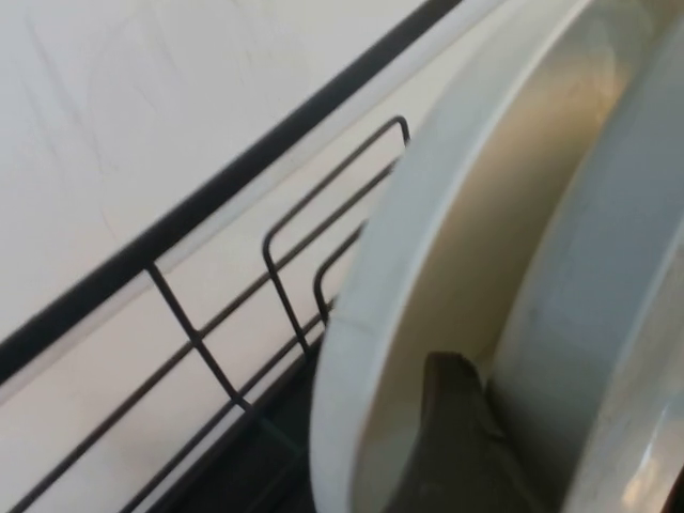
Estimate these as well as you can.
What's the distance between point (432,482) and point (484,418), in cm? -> 1.8 centimeters.
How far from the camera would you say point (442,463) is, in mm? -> 79 millimeters.
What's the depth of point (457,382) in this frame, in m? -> 0.100 meters.
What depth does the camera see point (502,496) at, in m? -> 0.072 meters.
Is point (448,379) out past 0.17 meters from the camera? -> No.
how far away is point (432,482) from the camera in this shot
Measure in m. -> 0.075 meters.
